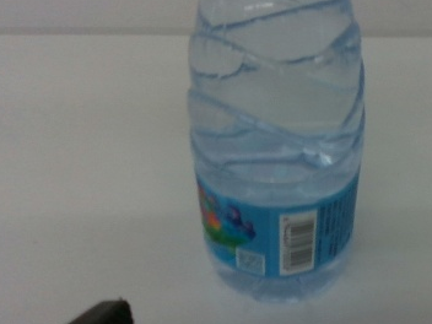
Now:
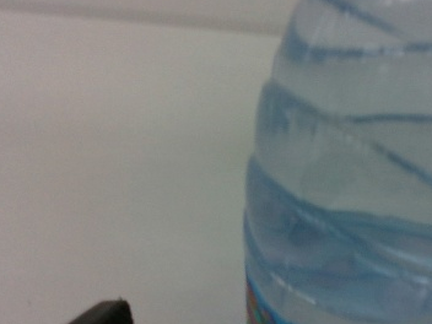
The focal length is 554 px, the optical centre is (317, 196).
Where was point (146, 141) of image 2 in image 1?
[112, 126]
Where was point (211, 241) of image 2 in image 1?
[173, 192]
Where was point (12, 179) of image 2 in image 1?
[6, 162]
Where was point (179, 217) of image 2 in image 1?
[146, 178]
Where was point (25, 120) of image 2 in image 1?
[9, 118]
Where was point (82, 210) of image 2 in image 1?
[67, 179]
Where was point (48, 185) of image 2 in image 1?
[36, 164]
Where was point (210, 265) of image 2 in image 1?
[174, 208]
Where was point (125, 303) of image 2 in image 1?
on the gripper
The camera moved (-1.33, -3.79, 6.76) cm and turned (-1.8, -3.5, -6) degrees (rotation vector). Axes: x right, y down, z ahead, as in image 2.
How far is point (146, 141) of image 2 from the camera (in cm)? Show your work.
Match in image 1: (112, 126)
Lens distortion: small
Without the rotation = (112, 126) rotated by (1.8, 3.5, 6) degrees = (158, 91)
Shift in y = 91 - 141 = -50 px
Pixels from centre = 91 - 196 = -105 px
Depth = (focal length · move down - pixels from centre · move ahead) / shift = (554 · (-3.79) - (-105) · 6.76) / (-50) = (-2099.66 - (-709.8)) / (-50) = -1389.86 / (-50) = 27.8 cm
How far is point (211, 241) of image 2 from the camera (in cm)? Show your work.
Match in image 1: (173, 192)
Lens distortion: small
Without the rotation = (173, 192) rotated by (1.8, 3.5, 6) degrees = (210, 162)
Shift in y = 162 - 241 = -79 px
Pixels from centre = 162 - 196 = -34 px
Depth = (focal length · move down - pixels from centre · move ahead) / shift = (554 · (-3.79) - (-34) · 6.76) / (-79) = (-2099.66 - (-229.84)) / (-79) = -1869.82 / (-79) = 23.7 cm
